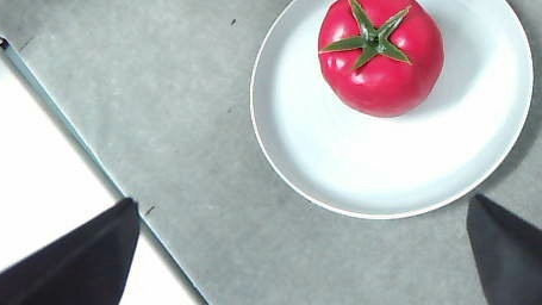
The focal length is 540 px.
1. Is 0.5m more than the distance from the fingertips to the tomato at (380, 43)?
Yes.
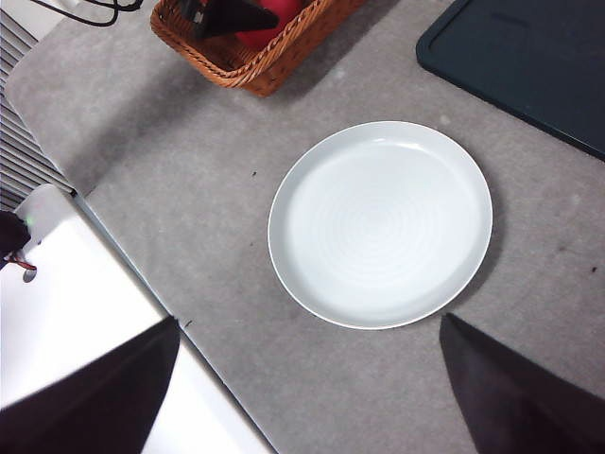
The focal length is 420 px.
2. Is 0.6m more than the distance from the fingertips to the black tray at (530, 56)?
Yes.
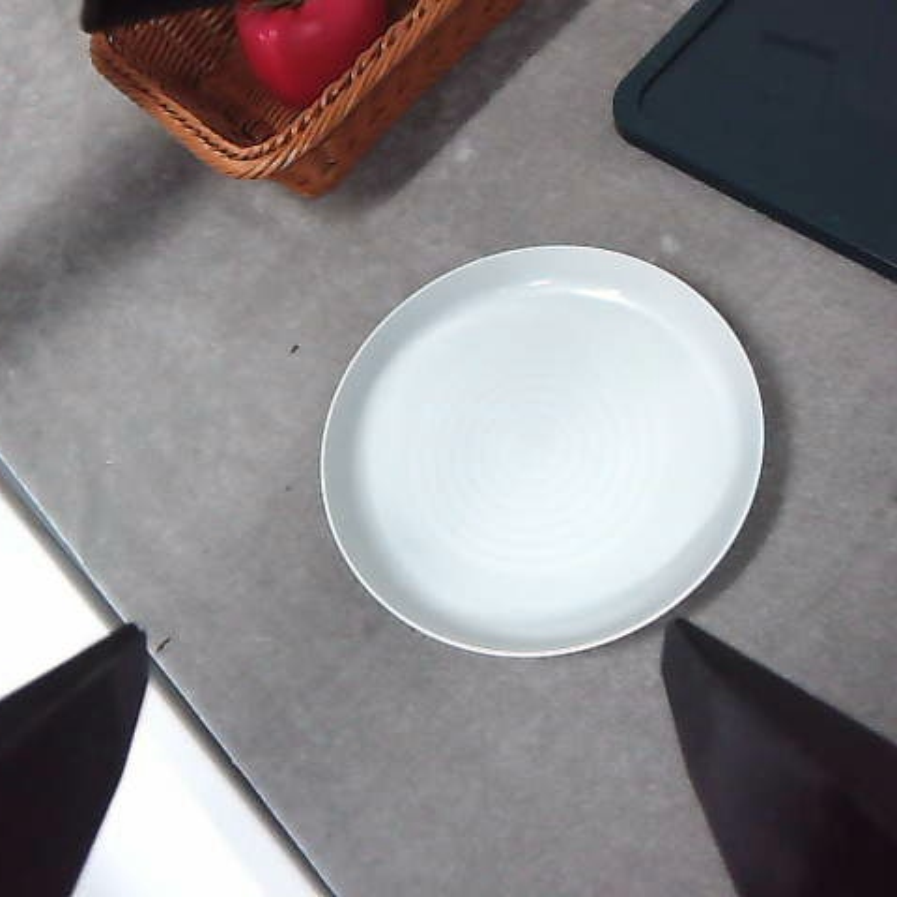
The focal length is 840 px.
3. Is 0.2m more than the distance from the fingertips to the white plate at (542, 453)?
No.
